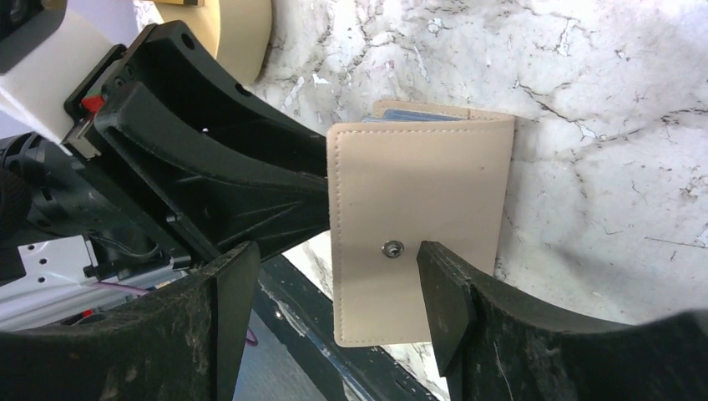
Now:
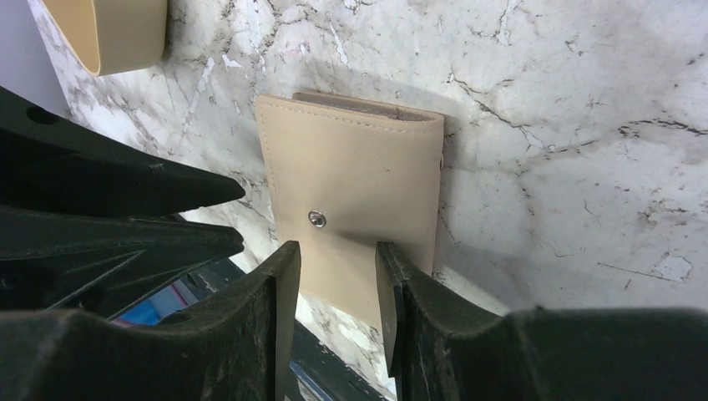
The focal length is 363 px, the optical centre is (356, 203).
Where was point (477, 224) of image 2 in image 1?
[535, 209]
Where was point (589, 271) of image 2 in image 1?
[637, 246]
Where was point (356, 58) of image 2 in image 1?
[435, 71]
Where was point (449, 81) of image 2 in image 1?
[515, 87]
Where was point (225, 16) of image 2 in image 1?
[320, 42]
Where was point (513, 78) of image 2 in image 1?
[570, 81]
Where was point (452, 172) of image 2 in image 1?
[513, 164]
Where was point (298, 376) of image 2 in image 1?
[343, 377]
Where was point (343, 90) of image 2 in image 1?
[420, 98]
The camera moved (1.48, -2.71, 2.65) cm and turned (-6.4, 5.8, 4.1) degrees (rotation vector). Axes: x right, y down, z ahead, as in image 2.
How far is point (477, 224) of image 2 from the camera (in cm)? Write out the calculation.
Match in image 1: (535, 209)
Lens distortion: small
Corrected for the turn = (535, 209) rotated by (6.4, -5.8, -4.1) degrees = (491, 158)
Disparity in y = 158 - 224 = -66 px
Pixels from centre = 158 - 203 = -45 px
Depth = (focal length * move down - pixels from centre * move ahead) / disparity = (363 * (-2.71) - (-45) * 2.65) / (-66) = (-983.73 - (-119.25)) / (-66) = -864.48 / (-66) = 13.1 cm
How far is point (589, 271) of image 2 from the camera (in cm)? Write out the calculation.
Match in image 1: (637, 246)
Lens distortion: small
Corrected for the turn = (637, 246) rotated by (6.4, -5.8, -4.1) degrees = (582, 186)
Disparity in y = 186 - 271 = -85 px
Pixels from centre = 186 - 203 = -17 px
Depth = (focal length * move down - pixels from centre * move ahead) / disparity = (363 * (-2.71) - (-17) * 2.65) / (-85) = (-983.73 - (-45.05)) / (-85) = -938.68 / (-85) = 11.0 cm
